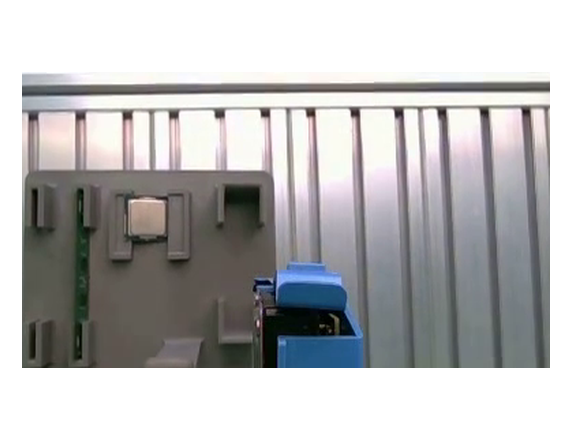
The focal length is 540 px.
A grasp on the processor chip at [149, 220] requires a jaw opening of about 32 mm.
